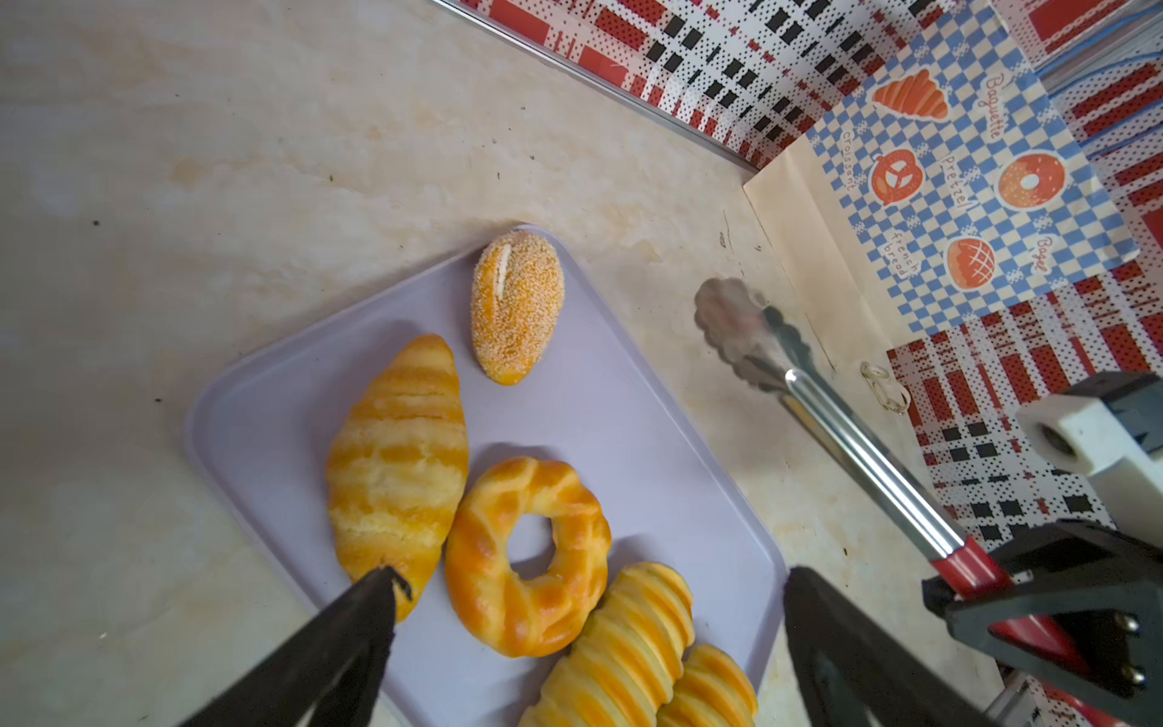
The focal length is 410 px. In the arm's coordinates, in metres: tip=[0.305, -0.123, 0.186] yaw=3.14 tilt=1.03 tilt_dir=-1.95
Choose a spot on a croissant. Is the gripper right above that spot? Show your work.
Croissant: at (397, 463)
Spot straight below the gripper: (430, 585)
Error right in the picture ≈ -0.029 m
Error up in the picture ≈ 0.050 m
Picture right, in the arm's axes = (cos(yaw), sin(yaw)) = (cos(3.14), sin(3.14)) = (-1.000, 0.002)
Picture up, in the arm's axes = (-sin(yaw), cos(yaw)) = (-0.002, -1.000)
Move = error right * picture right + error up * picture up = -0.029 * (-1.000, 0.002) + 0.050 * (-0.002, -1.000) = (0.029, -0.050) m
Target = tip + move = (0.305, -0.123) + (0.029, -0.050) = (0.334, -0.173) m
Length of the move = sqrt(0.029^2 + (-0.050)^2) = 0.058 m
Lined up (within 0.02 m)? 0.058 >= 0.02, so no
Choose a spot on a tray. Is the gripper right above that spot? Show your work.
Tray: at (591, 412)
Spot straight below the gripper: (430, 585)
Error right in the picture ≈ 0.110 m
Error up in the picture ≈ 0.112 m
Picture right, in the arm's axes = (cos(yaw), sin(yaw)) = (cos(3.14), sin(3.14)) = (-1.000, 0.002)
Picture up, in the arm's axes = (-sin(yaw), cos(yaw)) = (-0.002, -1.000)
Move = error right * picture right + error up * picture up = 0.110 * (-1.000, 0.002) + 0.112 * (-0.002, -1.000) = (-0.110, -0.112) m
Target = tip + move = (0.305, -0.123) + (-0.110, -0.112) = (0.195, -0.235) m
Length of the move = sqrt((-0.110)^2 + (-0.112)^2) = 0.157 m
Lined up (within 0.02 m)? 0.157 >= 0.02, so no
